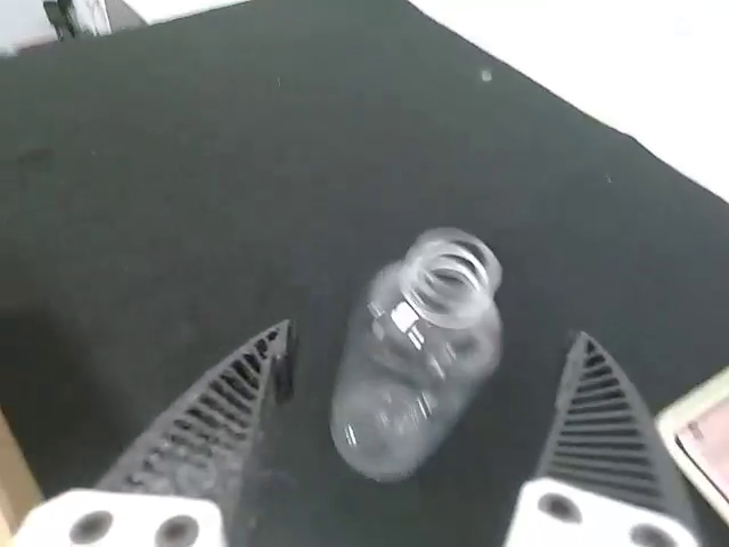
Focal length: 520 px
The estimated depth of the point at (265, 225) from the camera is 0.27 m.
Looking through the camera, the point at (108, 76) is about 0.34 m away.
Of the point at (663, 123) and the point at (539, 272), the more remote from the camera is the point at (663, 123).
